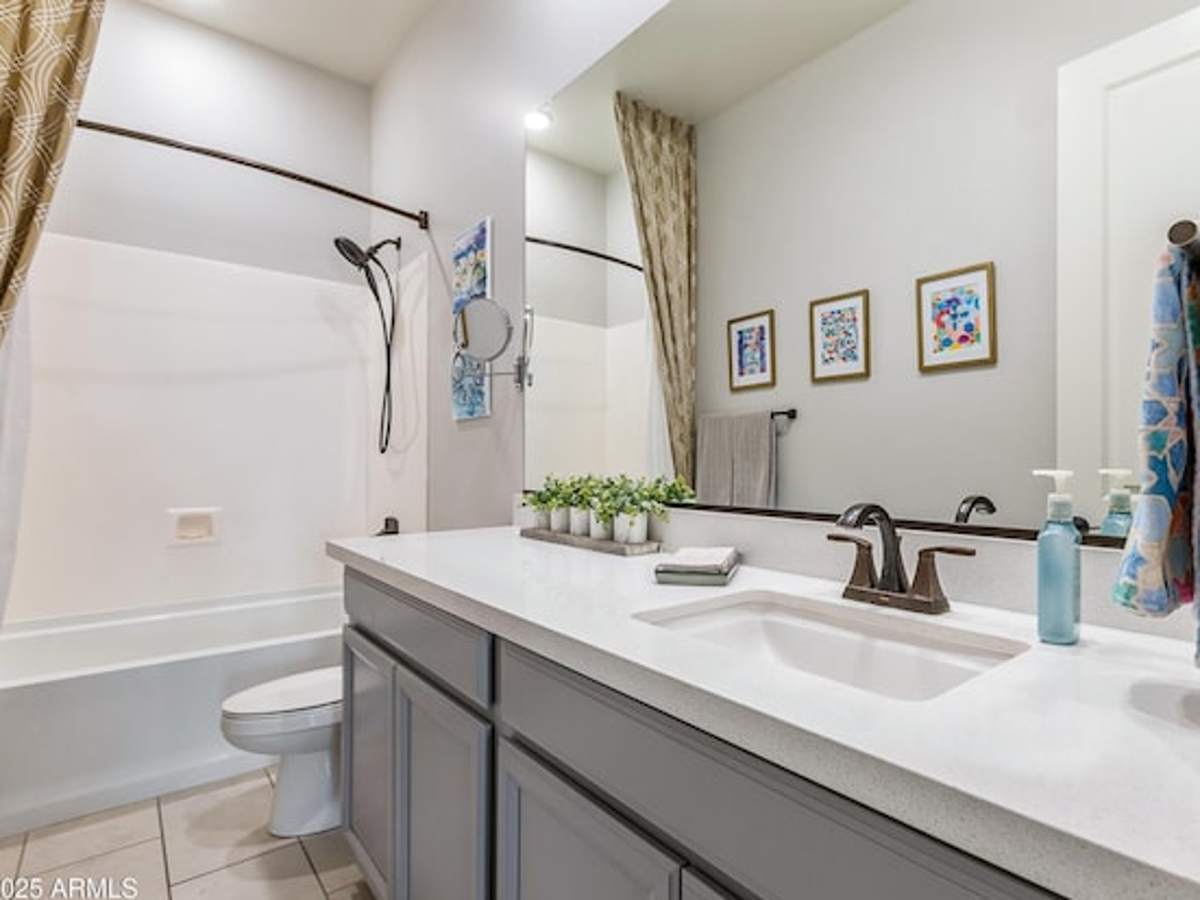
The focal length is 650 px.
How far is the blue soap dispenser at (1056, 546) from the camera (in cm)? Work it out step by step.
Opposite edges: (1056, 468), (1060, 645)
Real size ≈ 22.3 cm
Size in pixels = sqrt((1060 - 1056)^2 + (645 - 468)^2) = 177 px
Distance = focal length * real size / size in pixels = 650 * 22.3 / 177 = 81.9 cm
